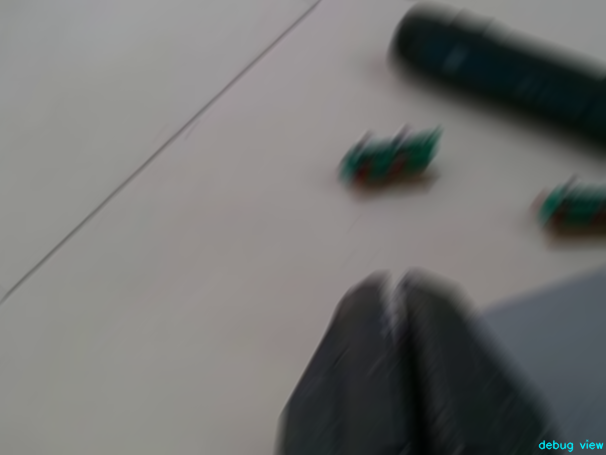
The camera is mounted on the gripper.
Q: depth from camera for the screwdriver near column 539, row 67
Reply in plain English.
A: Looks like 26.0 centimeters.
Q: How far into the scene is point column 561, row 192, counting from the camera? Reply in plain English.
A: The depth is 22.3 centimeters.
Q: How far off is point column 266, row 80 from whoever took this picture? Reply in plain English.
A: Maybe 30.0 centimeters.
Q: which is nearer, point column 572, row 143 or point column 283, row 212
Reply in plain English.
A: Point column 283, row 212 is closest.
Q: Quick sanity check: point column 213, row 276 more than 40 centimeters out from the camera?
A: no
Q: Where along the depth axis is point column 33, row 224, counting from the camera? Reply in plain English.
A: Looks like 21.9 centimeters.
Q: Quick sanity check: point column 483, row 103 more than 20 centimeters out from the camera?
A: yes
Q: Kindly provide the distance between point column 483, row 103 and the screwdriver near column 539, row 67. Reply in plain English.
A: About 3.9 centimeters, straight-line.
